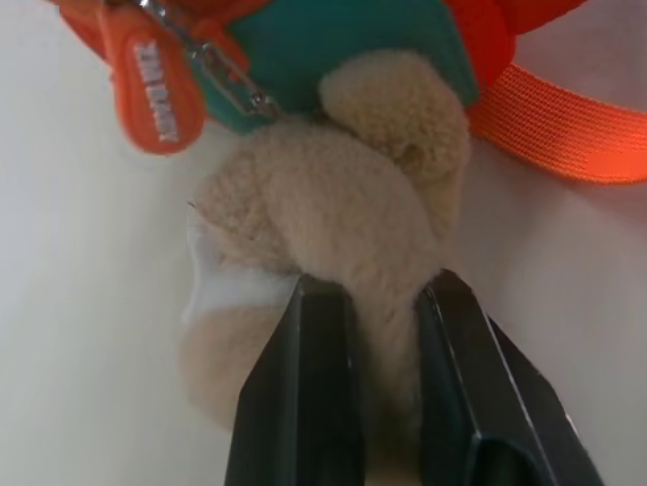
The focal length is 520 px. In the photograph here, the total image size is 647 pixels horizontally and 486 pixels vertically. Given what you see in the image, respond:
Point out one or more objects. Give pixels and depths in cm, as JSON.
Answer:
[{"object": "tan plush toy", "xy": [328, 218], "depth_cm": 8.0}]

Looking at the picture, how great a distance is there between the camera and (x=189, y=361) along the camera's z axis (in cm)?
9.4

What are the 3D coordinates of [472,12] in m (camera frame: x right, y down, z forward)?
(0.026, -0.040, 0.089)

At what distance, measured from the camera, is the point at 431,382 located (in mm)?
67

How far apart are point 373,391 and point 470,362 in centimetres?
1.5

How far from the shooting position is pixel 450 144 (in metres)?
0.09

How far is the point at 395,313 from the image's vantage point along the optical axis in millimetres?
73

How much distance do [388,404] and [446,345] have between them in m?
0.01

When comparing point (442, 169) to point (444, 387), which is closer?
point (444, 387)

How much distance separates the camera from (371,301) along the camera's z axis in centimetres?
7.4

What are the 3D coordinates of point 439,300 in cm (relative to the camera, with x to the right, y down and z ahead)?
(1.5, 0.8, 7.0)

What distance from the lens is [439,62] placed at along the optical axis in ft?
0.30

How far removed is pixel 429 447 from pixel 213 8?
0.07 m

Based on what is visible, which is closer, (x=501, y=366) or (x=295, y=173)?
(x=501, y=366)

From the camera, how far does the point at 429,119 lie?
0.09 meters

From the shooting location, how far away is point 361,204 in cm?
8.0
